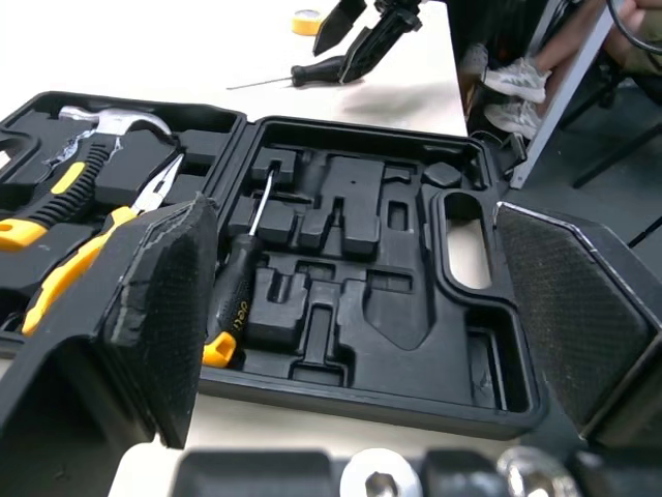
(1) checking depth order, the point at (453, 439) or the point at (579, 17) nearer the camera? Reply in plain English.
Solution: The point at (453, 439) is nearer the lens.
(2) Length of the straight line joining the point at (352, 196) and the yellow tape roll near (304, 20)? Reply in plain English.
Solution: They're about 352 millimetres apart.
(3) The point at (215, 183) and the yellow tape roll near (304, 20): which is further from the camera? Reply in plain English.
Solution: Farther: the yellow tape roll near (304, 20)
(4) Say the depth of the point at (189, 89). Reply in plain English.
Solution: Somewhere near 414 millimetres.
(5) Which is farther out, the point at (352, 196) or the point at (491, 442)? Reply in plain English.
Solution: The point at (352, 196) sits farther back.
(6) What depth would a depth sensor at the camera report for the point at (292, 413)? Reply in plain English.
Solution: It's about 204 millimetres away.
